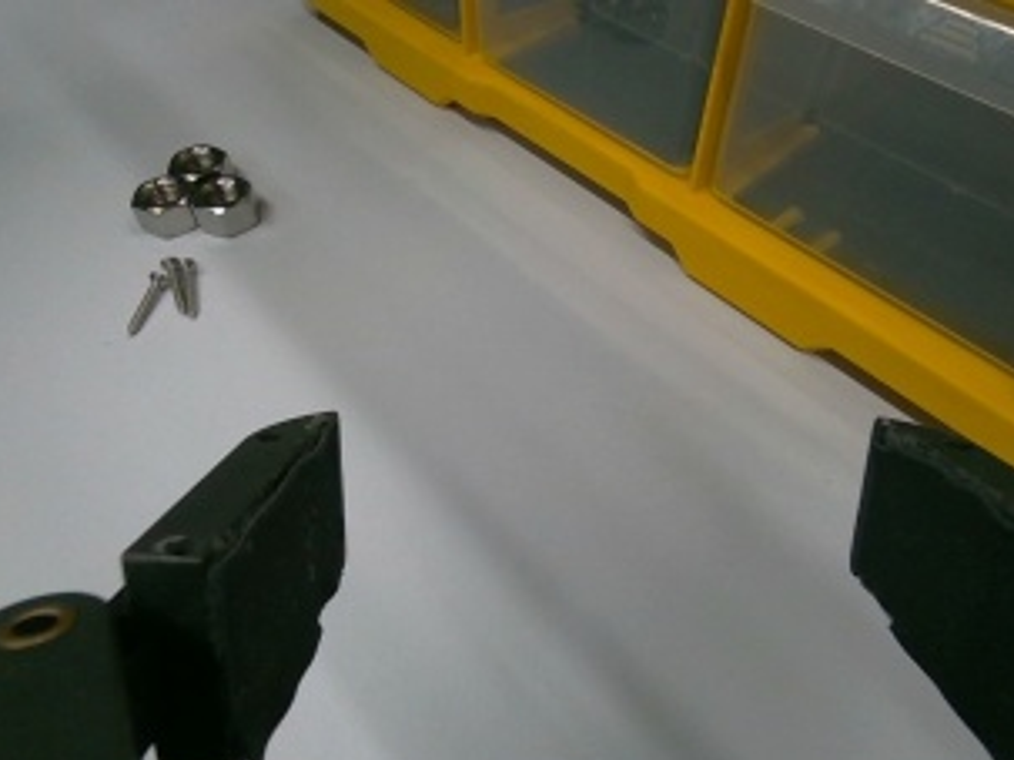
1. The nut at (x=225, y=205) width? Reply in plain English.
About 22 mm, judging by the image.
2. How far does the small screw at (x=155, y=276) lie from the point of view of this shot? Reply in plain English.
Approximately 251 mm.
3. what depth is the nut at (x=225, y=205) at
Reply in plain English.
About 258 mm from the camera.
